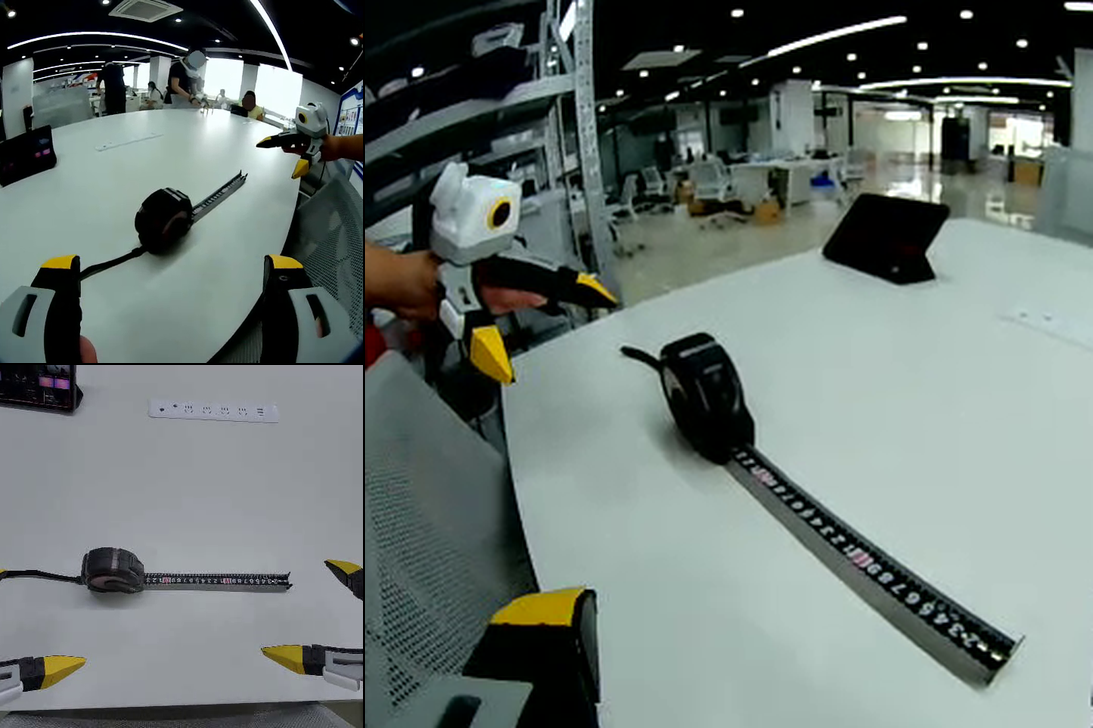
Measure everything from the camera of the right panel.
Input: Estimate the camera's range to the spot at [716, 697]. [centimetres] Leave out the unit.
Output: 17.3
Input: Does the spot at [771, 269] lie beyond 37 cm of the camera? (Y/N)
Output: Y
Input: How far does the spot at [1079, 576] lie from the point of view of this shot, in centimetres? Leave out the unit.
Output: 16.9
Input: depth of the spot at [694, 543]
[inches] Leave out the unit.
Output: 10.6
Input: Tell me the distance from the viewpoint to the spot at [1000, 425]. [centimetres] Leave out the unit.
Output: 29.6
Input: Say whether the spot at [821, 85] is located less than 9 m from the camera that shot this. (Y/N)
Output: Y
